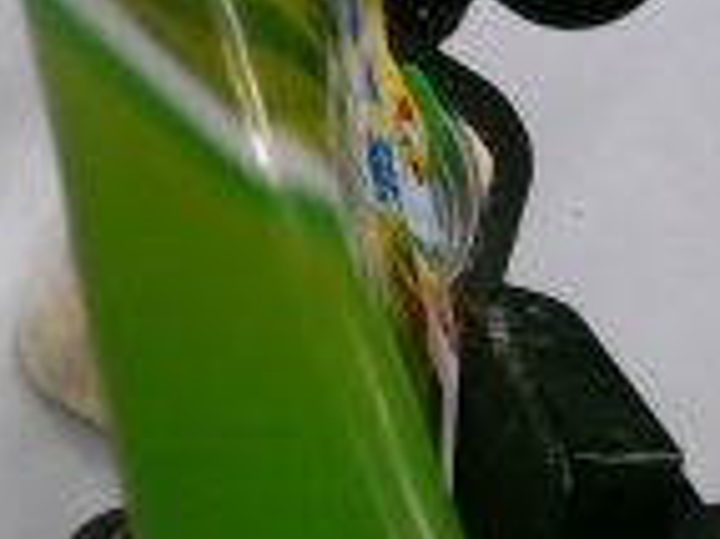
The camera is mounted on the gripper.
The range from the camera to pixel [596, 123] is thirty-five centimetres.
The range from the camera to pixel [500, 229] is twenty-one centimetres.
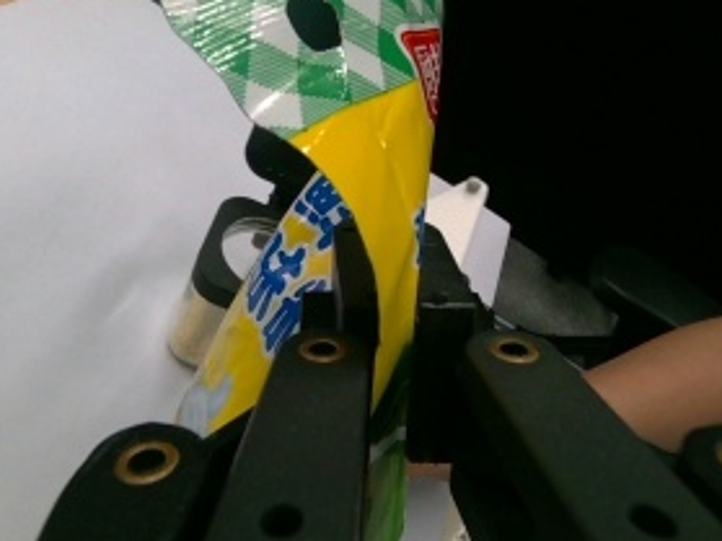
The range from the camera to the jar at [216, 291] is twenty-eight centimetres.
The range from the camera to pixel [47, 332] is thirty centimetres.
